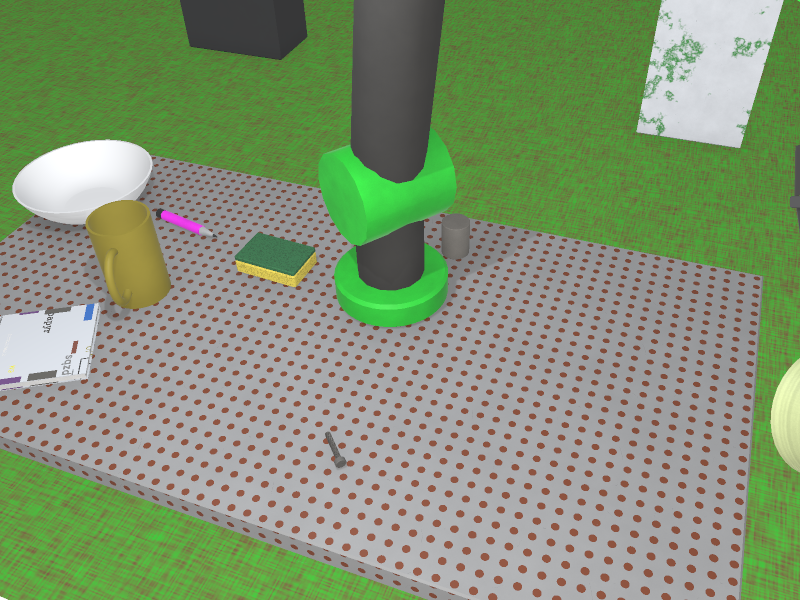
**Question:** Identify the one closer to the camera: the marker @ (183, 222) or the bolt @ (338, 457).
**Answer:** the bolt

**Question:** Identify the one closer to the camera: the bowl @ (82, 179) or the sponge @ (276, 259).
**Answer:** the sponge

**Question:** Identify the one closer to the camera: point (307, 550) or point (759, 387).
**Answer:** point (307, 550)

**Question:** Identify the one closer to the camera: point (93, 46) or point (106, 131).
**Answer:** point (106, 131)

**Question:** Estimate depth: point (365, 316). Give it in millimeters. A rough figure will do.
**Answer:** 901 mm

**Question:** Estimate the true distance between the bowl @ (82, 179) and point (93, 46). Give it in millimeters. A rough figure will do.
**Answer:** 2296 mm

